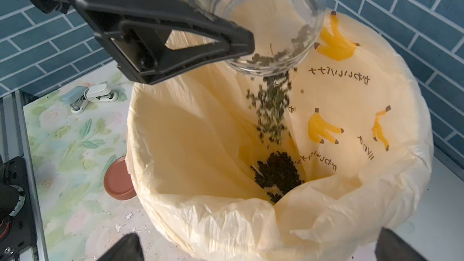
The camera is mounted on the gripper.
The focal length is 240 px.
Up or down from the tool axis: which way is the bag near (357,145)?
down

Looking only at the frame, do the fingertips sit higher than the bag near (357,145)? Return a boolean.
false

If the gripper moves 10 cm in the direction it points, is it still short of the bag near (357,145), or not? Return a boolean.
true

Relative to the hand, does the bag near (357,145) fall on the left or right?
right

